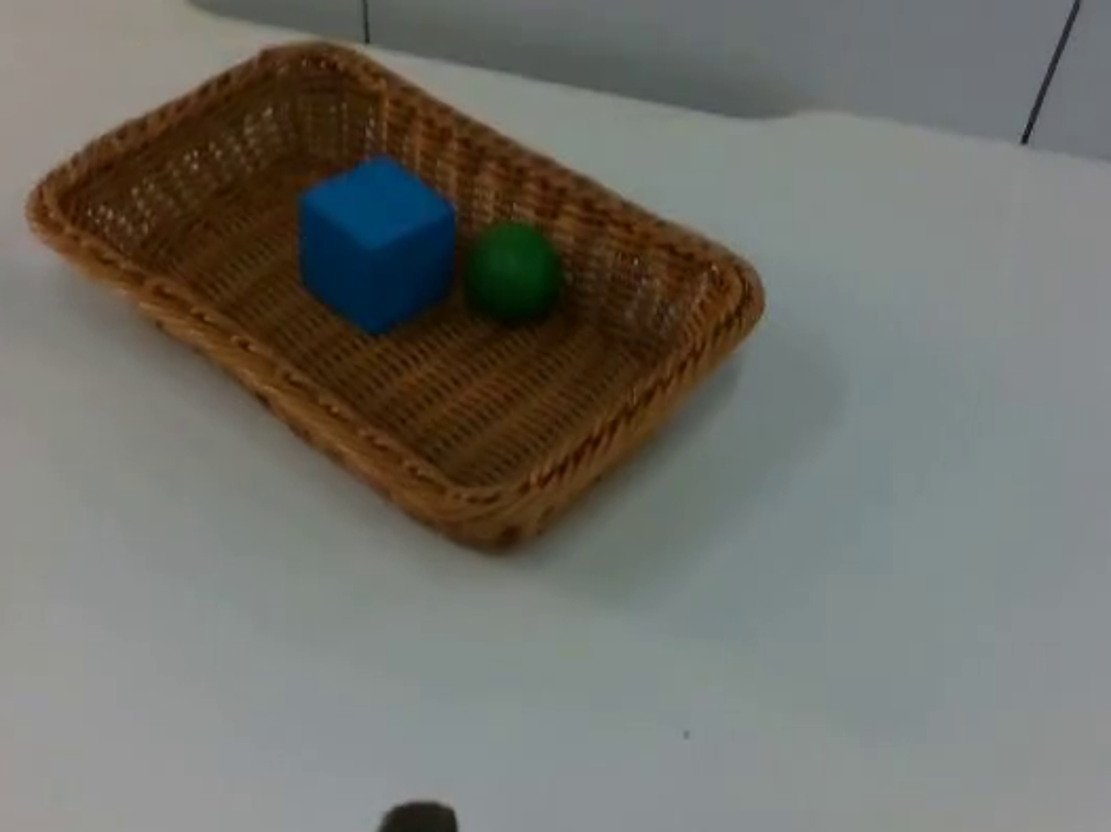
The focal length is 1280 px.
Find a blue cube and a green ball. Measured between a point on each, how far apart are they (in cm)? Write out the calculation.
Blue cube: pixel (379, 233), depth ~ 55.2 cm
Green ball: pixel (514, 273), depth ~ 57.4 cm
Offset across the image ~ 5.9 cm
Depth offset = 57.4 - 55.2 = 2.2 cm
Total distance = sqrt(offset across the image**2 + depth offset**2) = sqrt(5.9**2 + 2.2**2) = 6.3 cm
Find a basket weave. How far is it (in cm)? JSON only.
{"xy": [482, 423], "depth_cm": 55.6}
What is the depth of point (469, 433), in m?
0.551
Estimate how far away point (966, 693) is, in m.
0.491
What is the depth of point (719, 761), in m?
0.464
